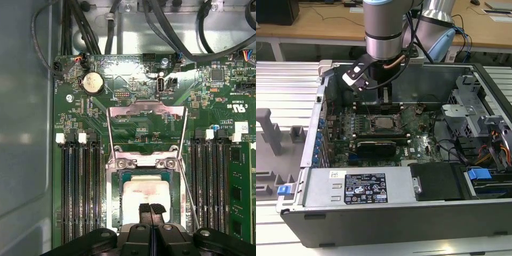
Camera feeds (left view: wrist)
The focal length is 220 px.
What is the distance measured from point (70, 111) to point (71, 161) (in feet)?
0.160

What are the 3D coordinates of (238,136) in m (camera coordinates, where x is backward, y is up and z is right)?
(-0.184, -0.007, 0.097)

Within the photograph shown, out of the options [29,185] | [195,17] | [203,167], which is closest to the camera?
[29,185]

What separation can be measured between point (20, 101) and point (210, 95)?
0.551ft

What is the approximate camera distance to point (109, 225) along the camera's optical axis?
203mm

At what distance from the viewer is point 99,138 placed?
0.691 feet

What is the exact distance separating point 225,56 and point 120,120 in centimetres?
12.4

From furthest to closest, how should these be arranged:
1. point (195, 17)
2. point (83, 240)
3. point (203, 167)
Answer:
1. point (195, 17)
2. point (203, 167)
3. point (83, 240)

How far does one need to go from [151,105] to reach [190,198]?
96 mm

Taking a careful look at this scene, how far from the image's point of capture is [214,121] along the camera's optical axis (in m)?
0.207

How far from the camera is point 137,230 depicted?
0.352 feet

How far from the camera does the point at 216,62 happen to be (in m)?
0.211

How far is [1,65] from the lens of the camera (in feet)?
0.451

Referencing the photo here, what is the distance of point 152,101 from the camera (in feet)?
0.659

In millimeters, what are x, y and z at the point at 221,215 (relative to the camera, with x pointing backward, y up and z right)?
(-197, -82, 89)

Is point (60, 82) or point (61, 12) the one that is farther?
point (61, 12)

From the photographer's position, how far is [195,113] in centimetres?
20.8

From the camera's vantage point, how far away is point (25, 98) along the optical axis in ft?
0.552

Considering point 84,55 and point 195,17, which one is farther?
point 195,17

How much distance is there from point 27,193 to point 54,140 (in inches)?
2.30

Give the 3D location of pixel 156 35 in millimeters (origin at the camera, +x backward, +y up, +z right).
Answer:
(-230, 99, 30)

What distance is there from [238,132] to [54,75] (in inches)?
7.37

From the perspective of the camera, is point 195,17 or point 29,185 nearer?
point 29,185
